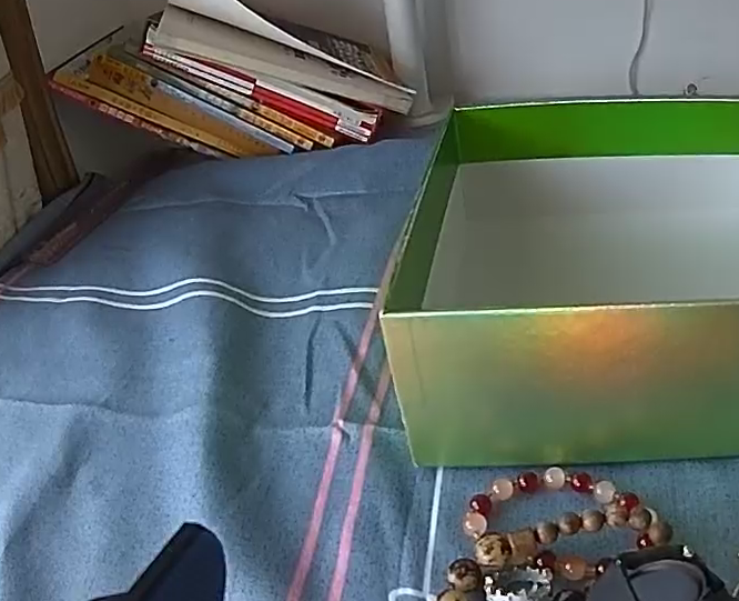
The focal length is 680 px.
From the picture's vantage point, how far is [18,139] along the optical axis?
500mm

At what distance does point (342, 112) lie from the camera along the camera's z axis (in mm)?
543

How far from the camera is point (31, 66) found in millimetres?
520

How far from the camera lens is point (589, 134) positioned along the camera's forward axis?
369 millimetres

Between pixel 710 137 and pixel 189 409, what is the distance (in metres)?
0.318

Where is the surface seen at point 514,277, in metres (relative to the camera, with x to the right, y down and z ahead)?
(0.076, -0.013, 0.353)

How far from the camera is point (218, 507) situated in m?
0.259

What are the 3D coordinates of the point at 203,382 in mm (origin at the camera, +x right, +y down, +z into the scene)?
(-81, 39, 323)

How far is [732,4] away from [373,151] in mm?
375

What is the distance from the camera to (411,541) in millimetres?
233

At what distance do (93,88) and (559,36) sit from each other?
438mm

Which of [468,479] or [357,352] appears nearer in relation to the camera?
[468,479]

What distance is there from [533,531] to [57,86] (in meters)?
0.553

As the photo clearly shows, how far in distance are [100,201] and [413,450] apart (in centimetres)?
44.8

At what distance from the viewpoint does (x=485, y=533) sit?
0.752 feet

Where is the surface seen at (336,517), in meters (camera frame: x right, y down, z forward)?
(-0.014, 0.081, 0.250)

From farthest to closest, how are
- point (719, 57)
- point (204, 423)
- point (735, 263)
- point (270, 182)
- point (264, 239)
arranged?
1. point (719, 57)
2. point (270, 182)
3. point (264, 239)
4. point (735, 263)
5. point (204, 423)

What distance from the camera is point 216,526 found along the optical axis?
25.3 centimetres

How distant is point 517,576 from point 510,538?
14 millimetres

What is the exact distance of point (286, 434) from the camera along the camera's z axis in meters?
0.295

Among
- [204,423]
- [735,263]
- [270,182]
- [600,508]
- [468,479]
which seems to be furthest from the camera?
[270,182]

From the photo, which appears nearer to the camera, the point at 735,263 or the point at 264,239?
the point at 735,263

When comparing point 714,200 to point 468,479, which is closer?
point 468,479
